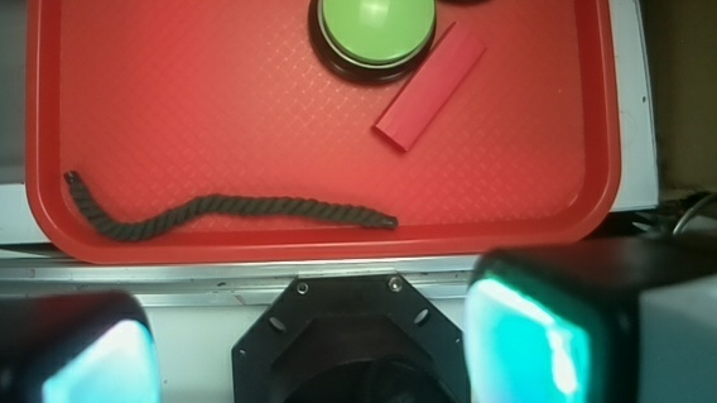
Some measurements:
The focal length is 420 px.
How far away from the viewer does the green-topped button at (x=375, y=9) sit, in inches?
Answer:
Maybe 10.7 inches.
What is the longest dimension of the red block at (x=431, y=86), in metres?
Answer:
I'd put the red block at (x=431, y=86) at 0.097 metres.
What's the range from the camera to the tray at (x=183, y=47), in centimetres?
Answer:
It's 30.6 centimetres away.
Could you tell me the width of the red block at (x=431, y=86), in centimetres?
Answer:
roughly 3.0 centimetres
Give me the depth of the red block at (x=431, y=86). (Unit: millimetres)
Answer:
Somewhere near 292 millimetres.
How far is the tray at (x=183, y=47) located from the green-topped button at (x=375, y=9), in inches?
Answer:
Somewhere around 5.6 inches.
